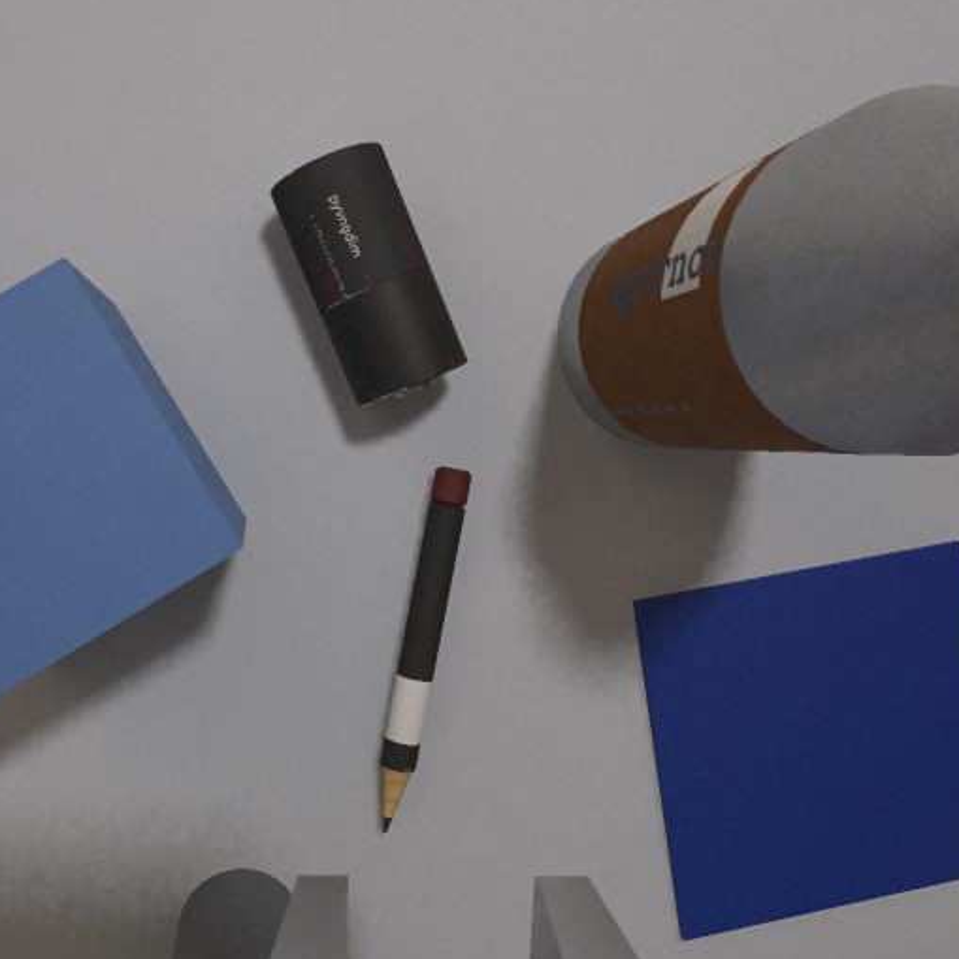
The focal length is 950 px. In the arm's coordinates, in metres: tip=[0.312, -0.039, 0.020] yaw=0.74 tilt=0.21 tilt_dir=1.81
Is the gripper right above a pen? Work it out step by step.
Pen: at (422, 633)
Where the gripper would land: (346, 669)
Gap right in the picture ~ 0.017 m
Gap up in the picture ~ 0.009 m
Picture right, in the arm's axes = (cos(yaw), sin(yaw)) = (cos(0.74), sin(0.74)) = (0.738, 0.674)
Picture up, in the arm's axes = (-sin(yaw), cos(yaw)) = (-0.674, 0.738)
Move = gap right * picture right + gap up * picture up = 0.017 * (0.738, 0.674) + 0.009 * (-0.674, 0.738) = (0.006, 0.018) m
New position = tip + move = (0.312, -0.039) + (0.006, 0.018) = (0.318, -0.021) m
Distance to move = sqrt(0.006**2 + 0.018**2) = 0.019 m
Lined up (within 0.02 m)? 0.019 < 0.02, so yes
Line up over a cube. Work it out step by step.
Cube: at (8, 487)
Where the gripper would land: (346, 669)
Gap right in the picture ~ -0.062 m
Gap up in the picture ~ 0.045 m
Picture right, in the arm's axes = (cos(yaw), sin(yaw)) = (cos(0.74), sin(0.74)) = (0.738, 0.674)
Picture up, in the arm's axes = (-sin(yaw), cos(yaw)) = (-0.674, 0.738)
Move = gap right * picture right + gap up * picture up = -0.062 * (0.738, 0.674) + 0.045 * (-0.674, 0.738) = (-0.076, -0.009) m
New position = tip + move = (0.312, -0.039) + (-0.076, -0.009) = (0.236, -0.048) m
Distance to move = sqrt((-0.076)**2 + (-0.009)**2) = 0.077 m
Lined up already (within 0.02 m)? 0.077 >= 0.02, so no
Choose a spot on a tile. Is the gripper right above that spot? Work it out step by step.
Tile: at (818, 737)
Where the gripper would land: (346, 669)
Gap right in the picture ~ 0.116 m
Gap up in the picture ~ -0.019 m
Picture right, in the arm's axes = (cos(yaw), sin(yaw)) = (cos(0.74), sin(0.74)) = (0.738, 0.674)
Picture up, in the arm's axes = (-sin(yaw), cos(yaw)) = (-0.674, 0.738)
Move = gap right * picture right + gap up * picture up = 0.116 * (0.738, 0.674) + (-0.019) * (-0.674, 0.738) = (0.098, 0.064) m
New position = tip + move = (0.312, -0.039) + (0.098, 0.064) = (0.410, 0.025) m
Distance to move = sqrt(0.098**2 + 0.064**2) = 0.117 m
Lined up (within 0.02 m)? 0.117 >= 0.02, so no
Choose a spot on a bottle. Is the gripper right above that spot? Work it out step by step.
Bottle: at (829, 292)
Where the gripper would land: (346, 669)
Gap right in the picture ~ 0.055 m
Gap up in the picture ~ 0.073 m
Picture right, in the arm's axes = (cos(yaw), sin(yaw)) = (cos(0.74), sin(0.74)) = (0.738, 0.674)
Picture up, in the arm's axes = (-sin(yaw), cos(yaw)) = (-0.674, 0.738)
Move = gap right * picture right + gap up * picture up = 0.055 * (0.738, 0.674) + 0.073 * (-0.674, 0.738) = (-0.009, 0.091) m
New position = tip + move = (0.312, -0.039) + (-0.009, 0.091) = (0.303, 0.052) m
Distance to move = sqrt((-0.009)**2 + 0.091**2) = 0.091 m
Lined up (within 0.02 m)? 0.091 >= 0.02, so no
